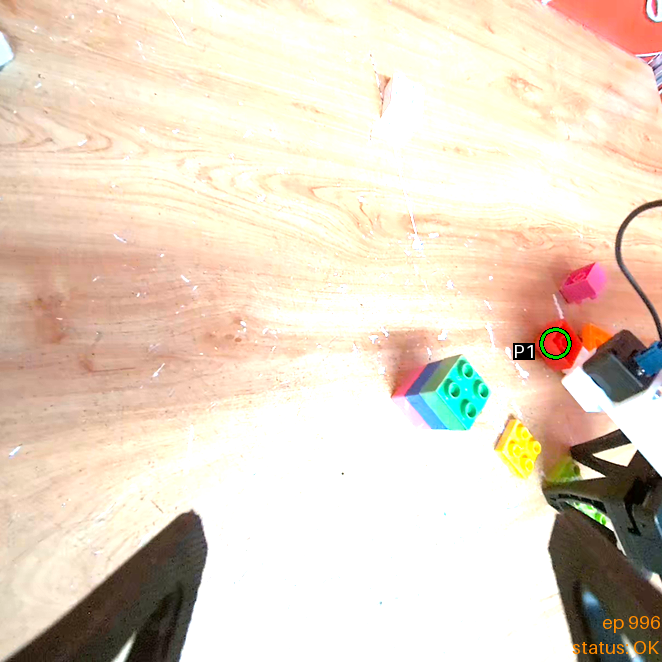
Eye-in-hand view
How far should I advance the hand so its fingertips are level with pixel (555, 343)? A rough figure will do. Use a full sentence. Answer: The approach-axis offset between the TCP and pixel (555, 343) is 23 cm.
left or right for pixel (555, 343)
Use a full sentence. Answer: To center on pixel (555, 343), the arm must translate right.
